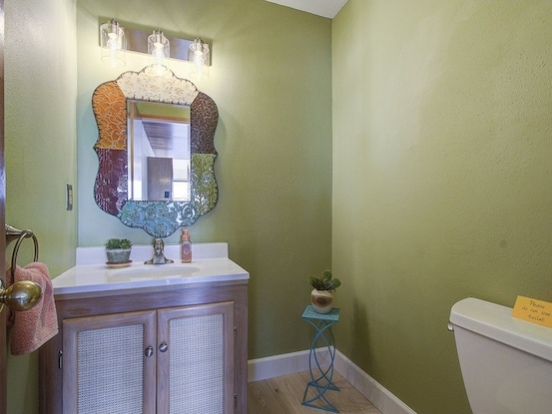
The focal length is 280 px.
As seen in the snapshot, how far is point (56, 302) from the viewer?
3.55 ft

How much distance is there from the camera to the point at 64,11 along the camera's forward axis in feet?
4.40

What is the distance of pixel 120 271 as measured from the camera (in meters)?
1.40

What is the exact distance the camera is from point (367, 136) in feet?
5.59

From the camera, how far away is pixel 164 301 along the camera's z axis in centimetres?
122

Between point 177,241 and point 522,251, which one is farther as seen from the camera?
point 177,241

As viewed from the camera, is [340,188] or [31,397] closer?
[31,397]

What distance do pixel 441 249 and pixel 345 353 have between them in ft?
3.54

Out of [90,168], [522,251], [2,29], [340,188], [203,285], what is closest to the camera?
[2,29]

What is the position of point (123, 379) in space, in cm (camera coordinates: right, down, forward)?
(-63, 71, 115)

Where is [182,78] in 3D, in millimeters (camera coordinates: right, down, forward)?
(-569, -780, 1699)

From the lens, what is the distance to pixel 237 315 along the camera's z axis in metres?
1.33

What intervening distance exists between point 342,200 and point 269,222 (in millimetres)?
535

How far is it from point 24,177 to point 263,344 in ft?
5.21

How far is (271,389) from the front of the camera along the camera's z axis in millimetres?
1772

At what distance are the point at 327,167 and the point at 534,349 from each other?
149 cm

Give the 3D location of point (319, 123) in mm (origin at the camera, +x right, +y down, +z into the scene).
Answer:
(317, -606, 2033)

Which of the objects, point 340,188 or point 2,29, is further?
point 340,188

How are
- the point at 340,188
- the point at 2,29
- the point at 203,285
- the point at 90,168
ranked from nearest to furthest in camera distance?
1. the point at 2,29
2. the point at 203,285
3. the point at 90,168
4. the point at 340,188

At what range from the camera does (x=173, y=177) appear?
1.68m

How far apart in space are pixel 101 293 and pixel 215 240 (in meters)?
0.73

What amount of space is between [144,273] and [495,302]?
60.0 inches

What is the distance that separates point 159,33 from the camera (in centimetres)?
159
